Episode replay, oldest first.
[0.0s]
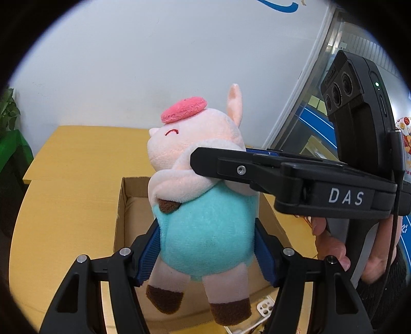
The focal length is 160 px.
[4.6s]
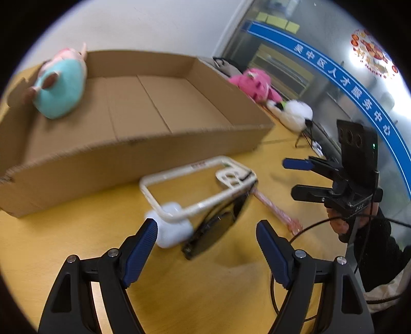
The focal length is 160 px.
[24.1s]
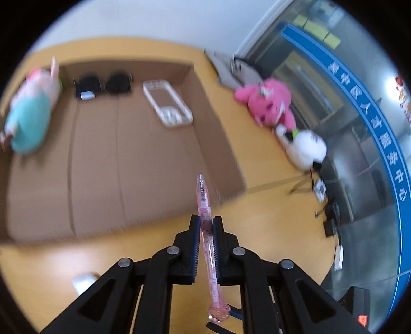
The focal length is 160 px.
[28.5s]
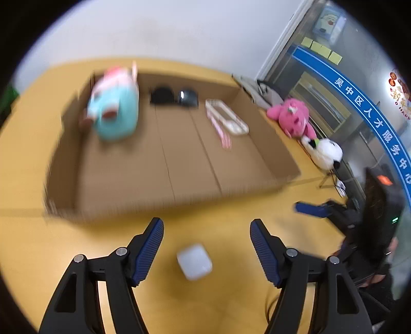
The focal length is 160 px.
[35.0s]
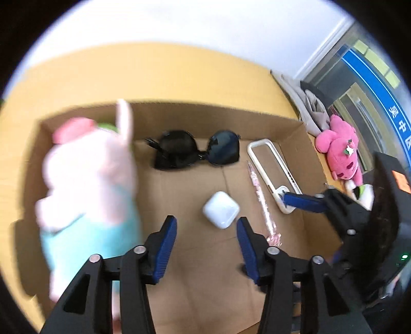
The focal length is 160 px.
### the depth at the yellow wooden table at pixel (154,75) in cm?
about 31.2 cm

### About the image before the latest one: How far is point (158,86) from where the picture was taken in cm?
about 34.1 cm

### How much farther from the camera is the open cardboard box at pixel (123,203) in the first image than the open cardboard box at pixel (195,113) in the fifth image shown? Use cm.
13.2 cm

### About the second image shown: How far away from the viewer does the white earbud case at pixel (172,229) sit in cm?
about 13.9 cm

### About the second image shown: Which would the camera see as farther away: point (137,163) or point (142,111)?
point (142,111)

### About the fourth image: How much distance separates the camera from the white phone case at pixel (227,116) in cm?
about 43.6 cm

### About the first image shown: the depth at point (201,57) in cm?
about 54.6 cm

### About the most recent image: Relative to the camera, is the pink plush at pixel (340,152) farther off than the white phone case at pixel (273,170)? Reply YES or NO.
YES

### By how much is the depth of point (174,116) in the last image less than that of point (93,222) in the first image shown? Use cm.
9.7 cm

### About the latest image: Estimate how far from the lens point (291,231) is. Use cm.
about 26.2 cm

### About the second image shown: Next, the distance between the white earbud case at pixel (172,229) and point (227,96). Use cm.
about 31.2 cm

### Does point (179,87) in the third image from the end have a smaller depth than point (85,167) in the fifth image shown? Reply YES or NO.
NO

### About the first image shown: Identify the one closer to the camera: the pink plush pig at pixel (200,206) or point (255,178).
point (255,178)

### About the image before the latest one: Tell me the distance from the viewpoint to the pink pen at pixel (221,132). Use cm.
about 36.4 cm

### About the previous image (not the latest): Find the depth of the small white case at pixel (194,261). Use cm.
about 18.7 cm

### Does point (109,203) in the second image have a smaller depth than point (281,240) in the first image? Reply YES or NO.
YES

